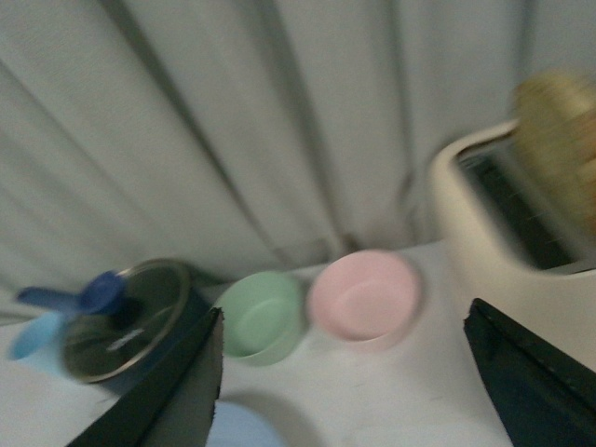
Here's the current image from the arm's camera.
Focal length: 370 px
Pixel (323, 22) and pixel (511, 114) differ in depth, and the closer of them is pixel (323, 22).
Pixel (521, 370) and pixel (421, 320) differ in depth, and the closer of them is pixel (521, 370).
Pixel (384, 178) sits 37 cm from the camera.
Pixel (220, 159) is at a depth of 38 cm.
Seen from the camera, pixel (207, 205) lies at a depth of 41 cm.
